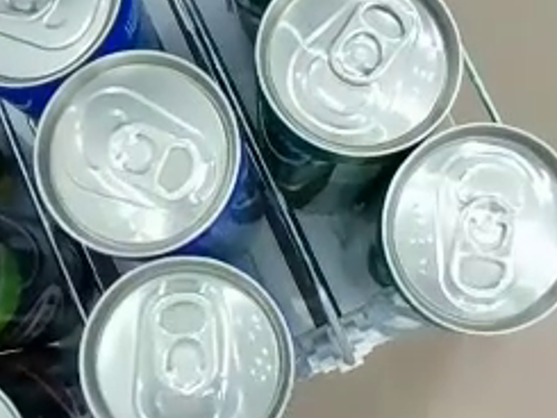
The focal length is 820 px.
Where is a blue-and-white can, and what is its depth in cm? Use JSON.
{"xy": [142, 164], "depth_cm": 20.0}
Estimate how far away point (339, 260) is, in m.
0.33
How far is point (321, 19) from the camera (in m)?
0.20
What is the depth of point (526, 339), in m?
0.33
